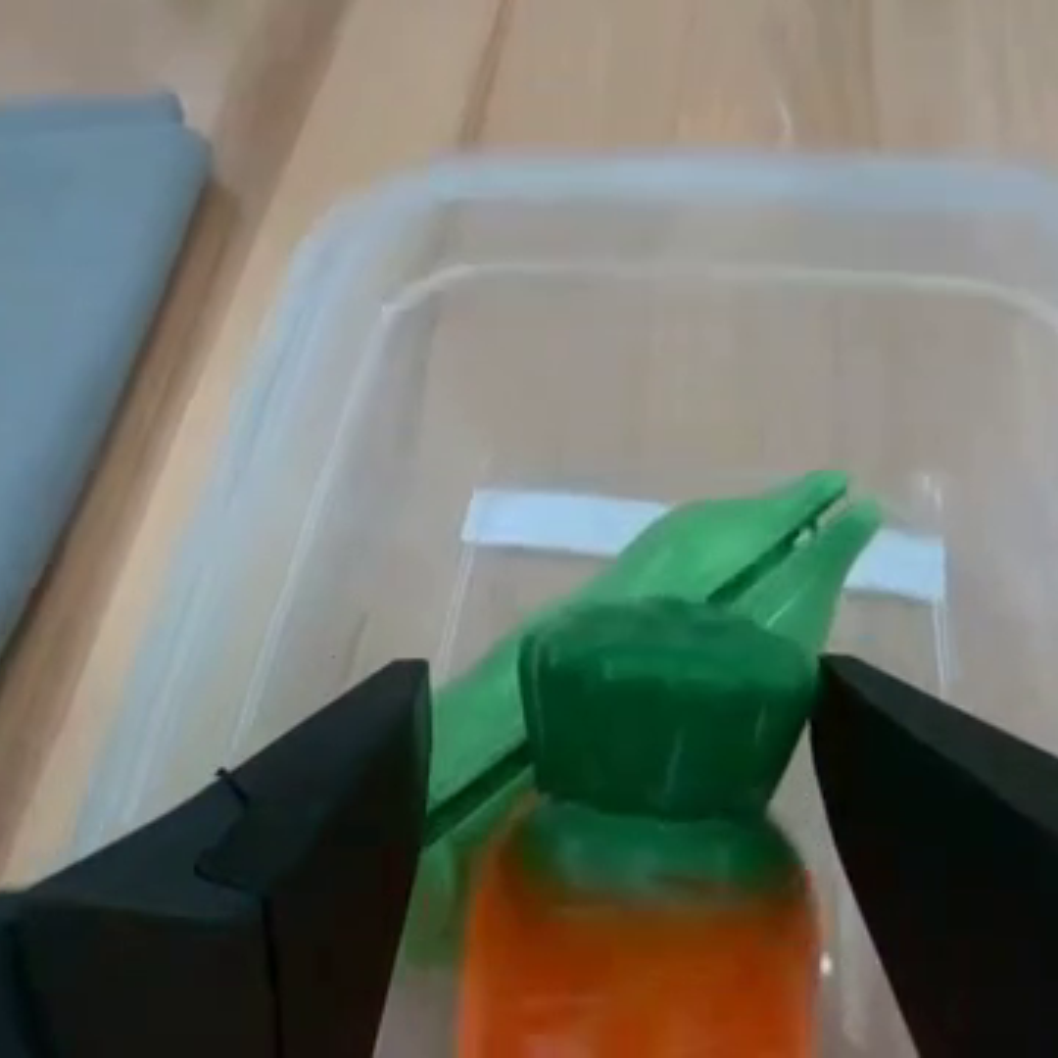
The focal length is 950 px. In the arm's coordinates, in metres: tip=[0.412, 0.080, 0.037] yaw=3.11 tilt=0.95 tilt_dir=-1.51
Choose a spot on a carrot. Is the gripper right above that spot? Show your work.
Carrot: at (633, 880)
Going straight down, the gripper lands at: (619, 693)
Error right in the image ≈ 0.001 m
Error up in the image ≈ -0.021 m
Image right, in the arm's axes = (cos(yaw), sin(yaw)) = (cos(3.11), sin(3.11)) = (-1.000, 0.032)
Image up, in the arm's axes = (-sin(yaw), cos(yaw)) = (-0.032, -1.000)
Move = error right · image right + error up · image up = 0.001 · (-1.000, 0.032) + (-0.021) · (-0.032, -1.000) = (0.000, 0.021) m
Target = tip + move = (0.412, 0.080) + (0.000, 0.021) = (0.412, 0.101) m
Length of the move = √(0.000² + 0.021²) = 0.021 m
Lined up (within 0.02 m)? 0.021 ≥ 0.02, so no
